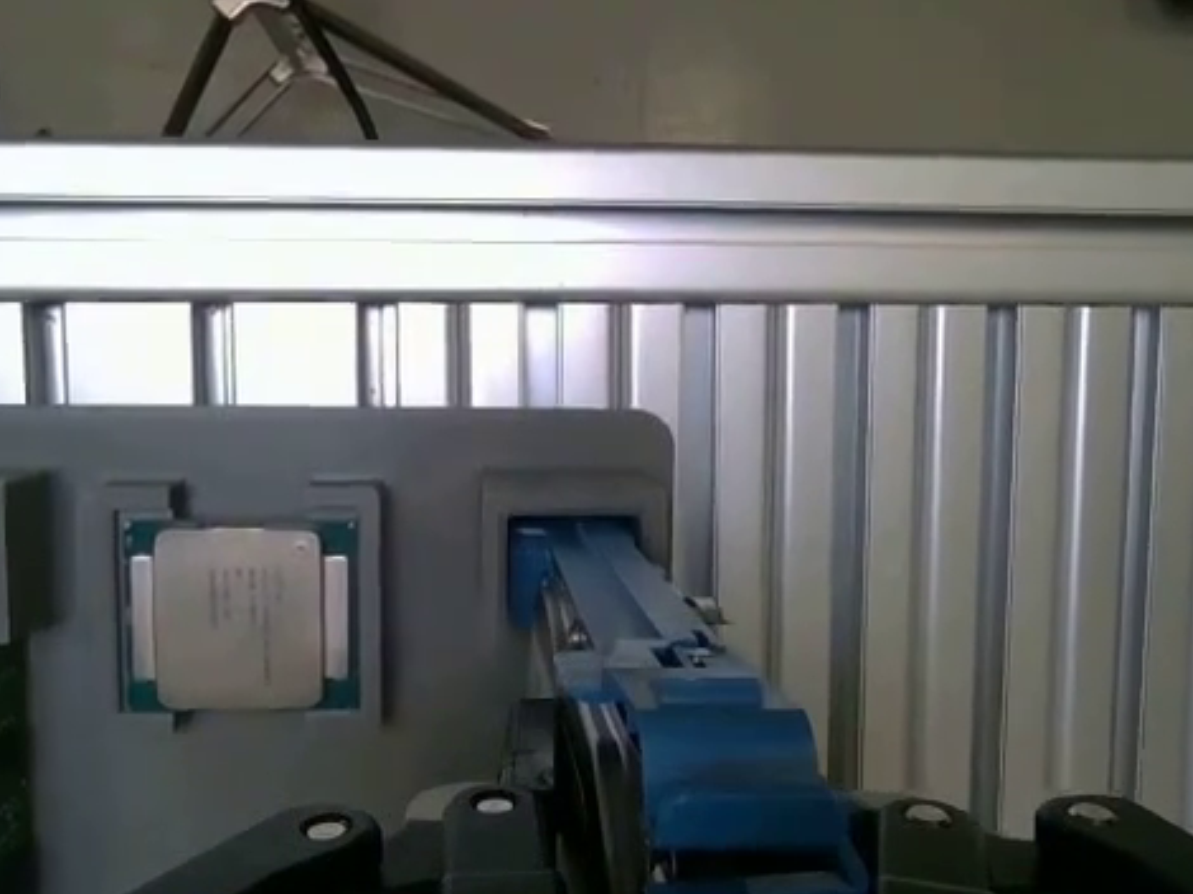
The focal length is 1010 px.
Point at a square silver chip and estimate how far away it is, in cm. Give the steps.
Position in the image: (234, 587)
Opposite edges: (238, 529), (238, 707)
Span in pixels = 707 - 529 = 178 px
Real span: about 4.2 cm
Distance = focal length * real span / span in pixels = 1010 * 4.2 / 178 = 23.8 cm
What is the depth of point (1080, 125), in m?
1.109
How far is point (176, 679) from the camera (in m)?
0.229
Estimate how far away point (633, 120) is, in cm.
106.2
